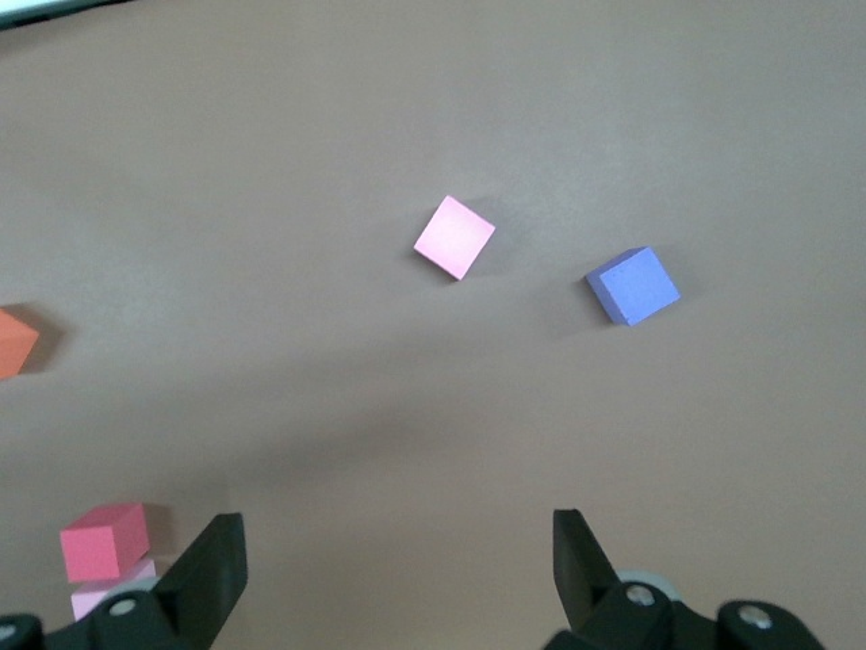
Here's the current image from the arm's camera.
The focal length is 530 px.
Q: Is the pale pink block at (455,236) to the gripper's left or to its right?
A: Right.
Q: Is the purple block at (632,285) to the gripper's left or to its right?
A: Right.
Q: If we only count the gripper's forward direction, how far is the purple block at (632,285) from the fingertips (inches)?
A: 14.4 in.
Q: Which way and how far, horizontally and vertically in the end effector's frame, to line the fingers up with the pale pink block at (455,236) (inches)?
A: Right: 1.3 in, up: 4.3 in.
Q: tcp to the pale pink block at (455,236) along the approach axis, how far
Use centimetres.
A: 37.4 cm.
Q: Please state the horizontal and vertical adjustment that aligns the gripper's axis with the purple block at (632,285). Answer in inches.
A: Right: 8.3 in, up: 2.4 in.
